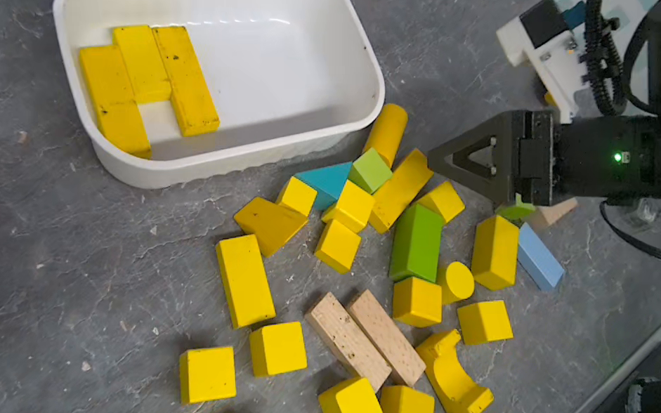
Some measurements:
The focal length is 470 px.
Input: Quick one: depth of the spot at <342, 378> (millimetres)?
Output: I'd estimate 369 mm.
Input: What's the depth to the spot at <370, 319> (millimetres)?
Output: Its depth is about 381 mm.
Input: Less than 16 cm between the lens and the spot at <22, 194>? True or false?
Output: False
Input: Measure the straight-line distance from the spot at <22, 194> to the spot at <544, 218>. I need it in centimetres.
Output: Somewhere around 47.0 cm.
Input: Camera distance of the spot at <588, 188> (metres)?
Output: The camera is 0.360 m from the spot at <588, 188>.
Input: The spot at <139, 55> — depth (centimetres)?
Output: Roughly 35.7 cm from the viewpoint.
